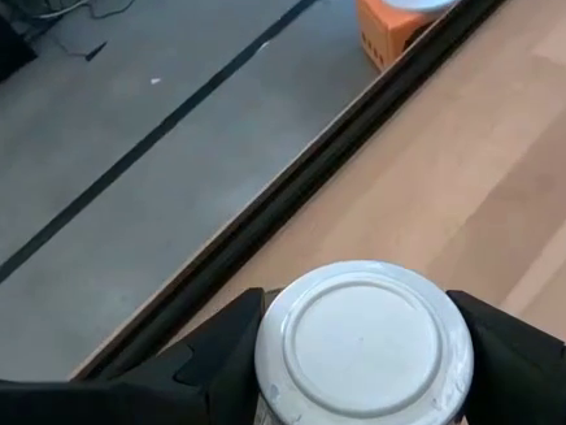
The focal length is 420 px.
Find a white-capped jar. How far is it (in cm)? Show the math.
Pixel: (365, 348)
Endpoints: (255, 363), (473, 363)
Span in pixels = 473 - 255 = 218 px
Physical span ≈ 4.4 cm
Depth = focal length × physical span / span in pixels = 420 × 4.4 / 218 = 8.5 cm
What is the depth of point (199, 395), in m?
0.061
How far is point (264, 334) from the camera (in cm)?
9.1
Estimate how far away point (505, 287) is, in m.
0.253
